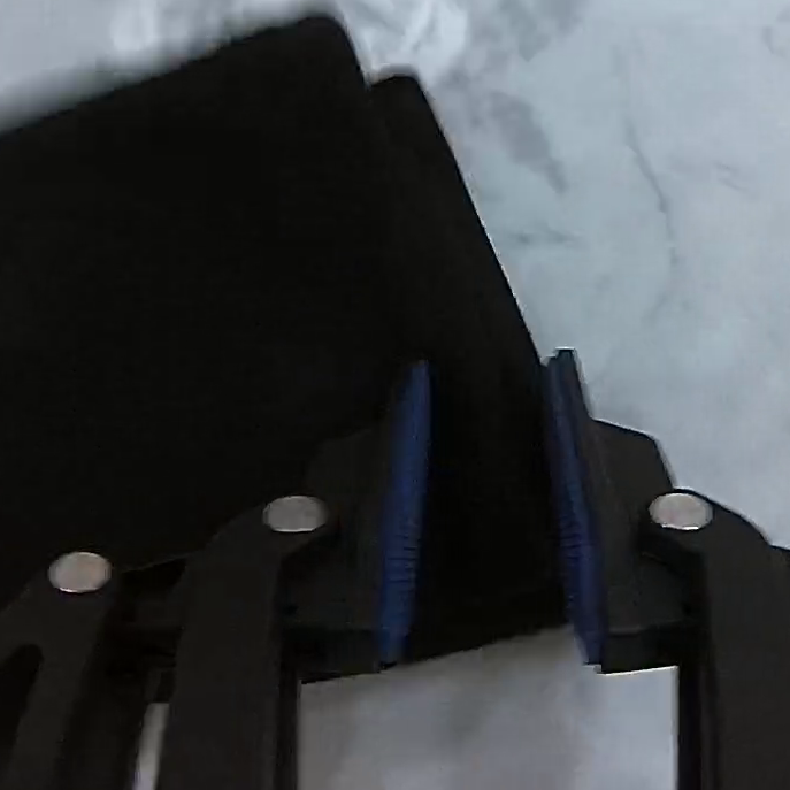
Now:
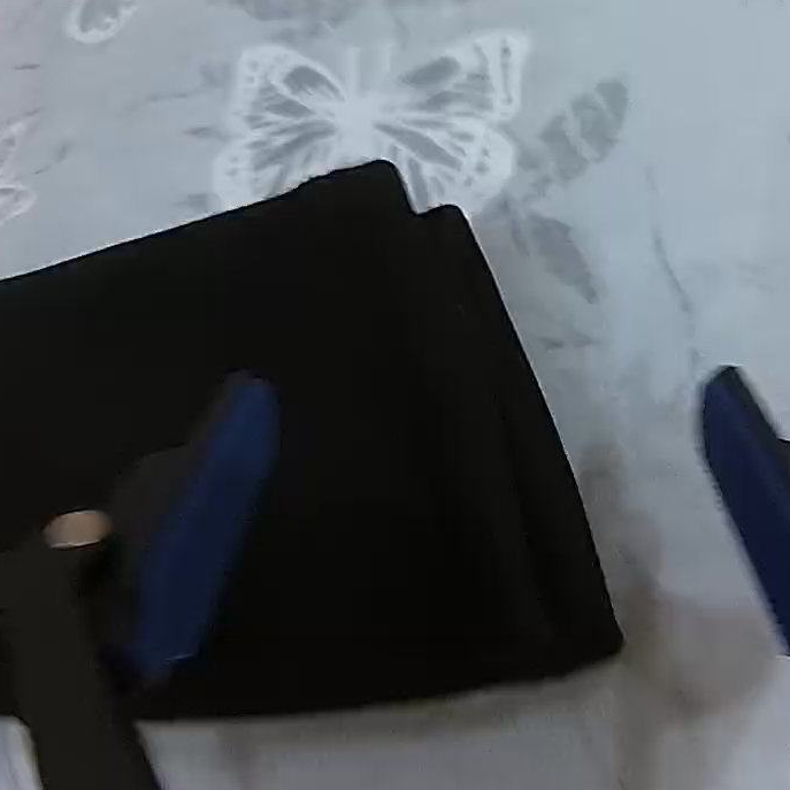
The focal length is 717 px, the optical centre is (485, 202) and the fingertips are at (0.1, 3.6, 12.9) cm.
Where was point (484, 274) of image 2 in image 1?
[448, 158]
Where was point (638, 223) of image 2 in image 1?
[608, 110]
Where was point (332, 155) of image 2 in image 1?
[255, 13]
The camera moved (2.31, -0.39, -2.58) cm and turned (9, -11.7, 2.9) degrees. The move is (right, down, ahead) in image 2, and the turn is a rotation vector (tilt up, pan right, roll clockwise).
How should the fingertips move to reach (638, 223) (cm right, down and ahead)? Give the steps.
Same point in image 1: (608, 110)
Lens distortion: small
With the camera's turn undone = (608, 110) rotated by (-9, 11.7, -2.9) degrees = (763, 211)
Shift in x = 763 - 638 = 125 px
Pixels from centre = 763 - 485 = 278 px
Depth = (focal length * move right - pixels from centre * move ahead) / shift = (717 * 2.31 - 278 * (-2.58)) / 125 = (1656.27 - (-717.24)) / 125 = 2373.51 / 125 = 19.0 cm
Right of the camera = (x - centre x) * depth / focal length = (638 - 485) * 19.0 / 717 = 4.1 cm
Down from the camera = (y - centre y) * depth / focal length = (223 - 202) * 19.0 / 717 = 0.6 cm
Offset = (right, down, depth) - fingertips = (4.1, 0.6, 19.0) - (0.1, 3.6, 12.9) = (4.0, -3.0, 6.1) cm
Would the fingertips close on that exact spot? no
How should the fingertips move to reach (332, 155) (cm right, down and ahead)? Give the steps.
Same point in image 1: (255, 13)
Lens distortion: too large to triangulate
Estimated depth: about 22.6 cm
Right of the camera = (x - centre x) * depth / focal length = (332 - 485) * 22.6 / 717 = -4.8 cm
Down from the camera = (y - centre y) * depth / focal length = (155 - 202) * 22.6 / 717 = -1.5 cm
Offset = (right, down, depth) - fingertips = (-4.8, -1.5, 22.6) - (0.1, 3.6, 12.9) = (-4.9, -5.1, 9.7) cm
Would the fingertips close on that exact spot? no
